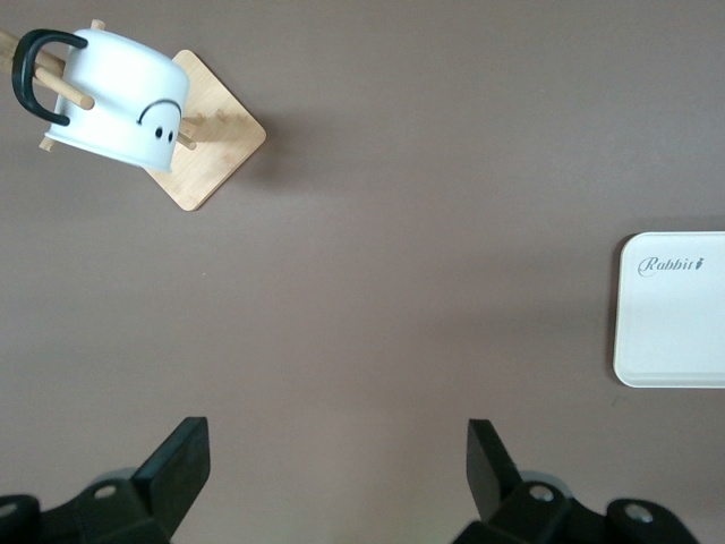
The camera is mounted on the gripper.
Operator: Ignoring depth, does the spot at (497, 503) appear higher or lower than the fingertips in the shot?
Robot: lower
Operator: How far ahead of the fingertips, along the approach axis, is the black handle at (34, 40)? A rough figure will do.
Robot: 14 cm
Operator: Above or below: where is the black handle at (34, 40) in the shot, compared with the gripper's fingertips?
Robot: above
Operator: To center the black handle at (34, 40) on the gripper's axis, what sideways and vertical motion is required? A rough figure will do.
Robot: left by 21 cm, up by 21 cm
